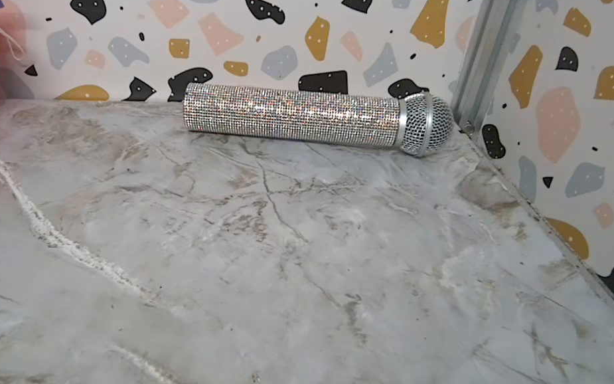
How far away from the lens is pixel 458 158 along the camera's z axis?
1.376 ft

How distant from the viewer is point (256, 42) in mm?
472

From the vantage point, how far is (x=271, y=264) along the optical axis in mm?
280

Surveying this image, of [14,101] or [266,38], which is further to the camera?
[266,38]

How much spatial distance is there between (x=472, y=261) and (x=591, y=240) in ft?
0.51

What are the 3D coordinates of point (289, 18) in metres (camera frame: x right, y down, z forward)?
(-0.020, -0.165, 0.466)

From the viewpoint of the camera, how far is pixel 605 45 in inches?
15.48

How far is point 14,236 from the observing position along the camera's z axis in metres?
0.27

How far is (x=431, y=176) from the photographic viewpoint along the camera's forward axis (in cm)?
39.1

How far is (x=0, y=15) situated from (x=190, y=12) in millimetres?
180

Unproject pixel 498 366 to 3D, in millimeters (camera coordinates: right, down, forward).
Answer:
(101, 88, 243)

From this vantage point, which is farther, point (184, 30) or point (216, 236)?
point (184, 30)

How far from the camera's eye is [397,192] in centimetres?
36.5

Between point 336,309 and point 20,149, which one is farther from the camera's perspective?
point 20,149

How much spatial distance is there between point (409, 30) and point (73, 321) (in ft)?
1.39

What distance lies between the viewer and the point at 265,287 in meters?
0.26

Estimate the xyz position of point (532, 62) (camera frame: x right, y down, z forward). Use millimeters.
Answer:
(219, -118, 470)

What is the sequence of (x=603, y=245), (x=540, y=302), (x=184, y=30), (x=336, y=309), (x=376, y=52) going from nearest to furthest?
(x=336, y=309)
(x=540, y=302)
(x=603, y=245)
(x=184, y=30)
(x=376, y=52)

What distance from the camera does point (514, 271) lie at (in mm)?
307

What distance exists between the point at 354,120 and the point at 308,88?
0.13 meters

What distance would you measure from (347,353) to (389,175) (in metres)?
0.18

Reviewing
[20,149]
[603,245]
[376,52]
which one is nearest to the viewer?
[20,149]

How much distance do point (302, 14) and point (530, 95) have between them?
0.24m
